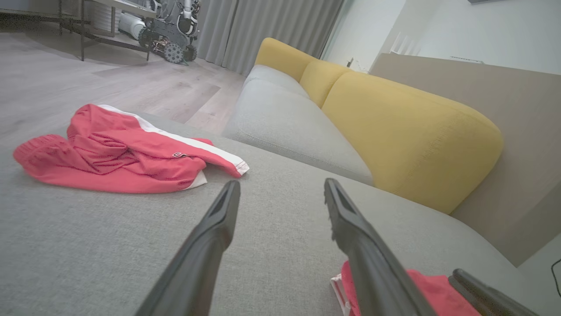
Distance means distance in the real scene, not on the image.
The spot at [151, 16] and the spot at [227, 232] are 241 centimetres apart.
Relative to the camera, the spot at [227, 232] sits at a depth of 8 centimetres.
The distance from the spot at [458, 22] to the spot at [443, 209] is 142 centimetres.
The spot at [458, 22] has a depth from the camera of 138 centimetres.
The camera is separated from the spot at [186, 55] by 262 centimetres.
